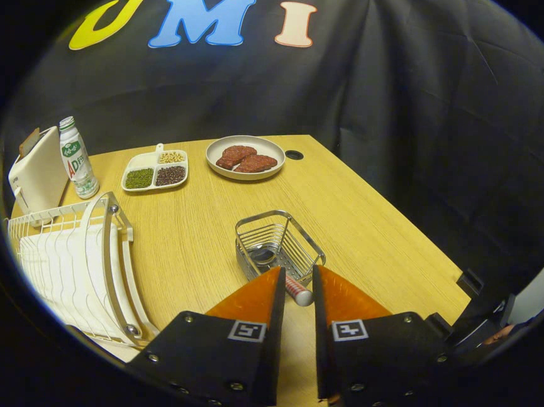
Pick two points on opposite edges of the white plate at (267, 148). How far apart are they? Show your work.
True size ≈ 20.8 cm
Opposite edges: (206, 157), (285, 157)
Apparent size = 285 − 206 = 79 px
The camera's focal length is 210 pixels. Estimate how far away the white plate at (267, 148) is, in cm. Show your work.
Distance = focal length × true size ÷ apparent size = 210 × 20.8 ÷ 79 = 55.3 cm
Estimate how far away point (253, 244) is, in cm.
26.5
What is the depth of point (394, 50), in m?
0.620
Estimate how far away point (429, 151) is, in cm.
68.3
